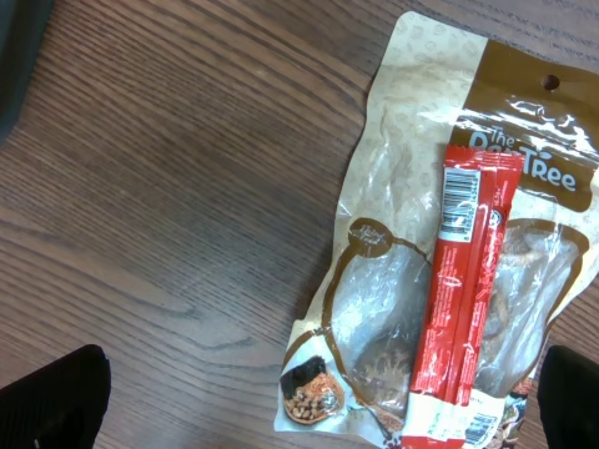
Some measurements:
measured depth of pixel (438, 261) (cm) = 18.4
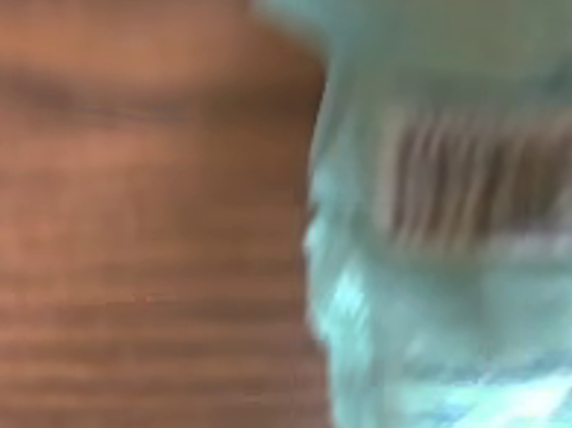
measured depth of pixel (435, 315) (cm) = 11.9
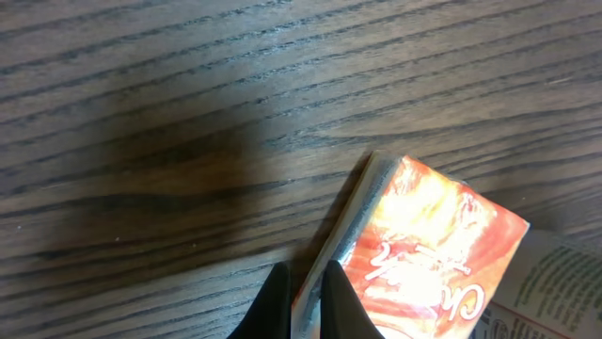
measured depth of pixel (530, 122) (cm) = 12.9
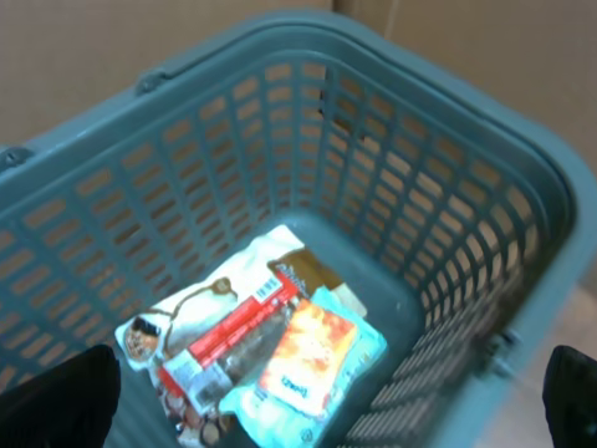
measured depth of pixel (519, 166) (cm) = 27.1
